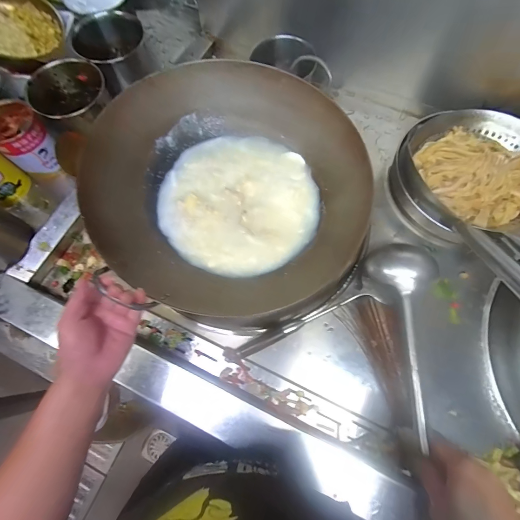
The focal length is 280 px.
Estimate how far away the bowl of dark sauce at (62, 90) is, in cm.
58.6
